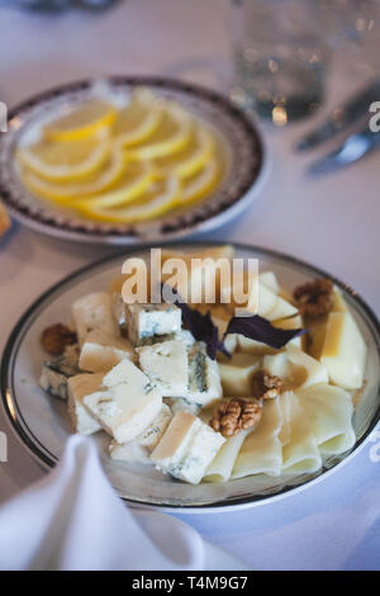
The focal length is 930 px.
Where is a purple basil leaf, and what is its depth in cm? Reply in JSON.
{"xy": [262, 331], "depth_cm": 44.4}
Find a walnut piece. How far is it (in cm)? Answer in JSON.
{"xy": [236, 416], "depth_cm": 42.6}
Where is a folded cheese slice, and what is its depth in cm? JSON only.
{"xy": [262, 445], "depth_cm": 41.8}
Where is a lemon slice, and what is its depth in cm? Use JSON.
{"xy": [80, 187], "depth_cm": 57.8}
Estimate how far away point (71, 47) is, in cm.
75.8
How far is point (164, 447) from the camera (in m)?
0.408
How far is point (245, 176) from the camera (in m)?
0.588
